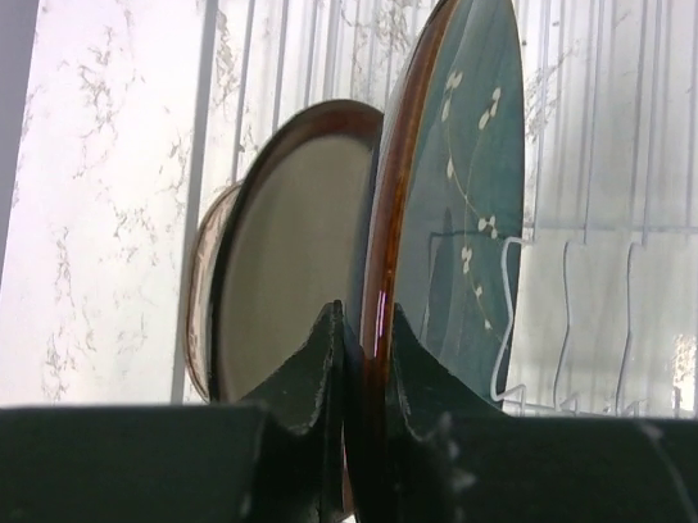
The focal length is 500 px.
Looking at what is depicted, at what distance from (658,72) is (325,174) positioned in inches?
9.05

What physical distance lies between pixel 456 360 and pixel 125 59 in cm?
44.4

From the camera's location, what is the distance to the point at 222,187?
16.96 inches

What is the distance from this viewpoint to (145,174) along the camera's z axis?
46.8cm

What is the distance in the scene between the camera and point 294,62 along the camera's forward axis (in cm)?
40.7

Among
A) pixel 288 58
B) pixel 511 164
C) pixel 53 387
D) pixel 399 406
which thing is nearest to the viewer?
pixel 399 406

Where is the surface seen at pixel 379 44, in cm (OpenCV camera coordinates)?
(2.3, -16.5, 37.7)

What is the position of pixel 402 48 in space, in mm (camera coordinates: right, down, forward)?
(40, -159, 368)

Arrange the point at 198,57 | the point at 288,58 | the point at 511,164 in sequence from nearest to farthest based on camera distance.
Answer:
the point at 511,164 → the point at 288,58 → the point at 198,57

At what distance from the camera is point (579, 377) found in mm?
308

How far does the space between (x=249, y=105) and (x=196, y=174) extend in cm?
7.6

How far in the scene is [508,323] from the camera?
0.887 feet

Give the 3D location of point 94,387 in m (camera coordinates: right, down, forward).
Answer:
(-0.239, 0.119, 0.482)

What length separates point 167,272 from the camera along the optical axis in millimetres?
451

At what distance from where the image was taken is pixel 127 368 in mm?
466

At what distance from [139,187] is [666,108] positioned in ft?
1.398

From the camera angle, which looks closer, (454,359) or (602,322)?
(454,359)

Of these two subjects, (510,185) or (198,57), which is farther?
(198,57)

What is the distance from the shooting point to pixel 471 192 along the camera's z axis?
0.219 m

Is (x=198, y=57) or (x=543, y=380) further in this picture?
(x=198, y=57)

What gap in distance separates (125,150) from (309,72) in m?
0.202

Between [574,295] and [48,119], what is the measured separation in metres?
0.531

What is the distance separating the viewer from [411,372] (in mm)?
92
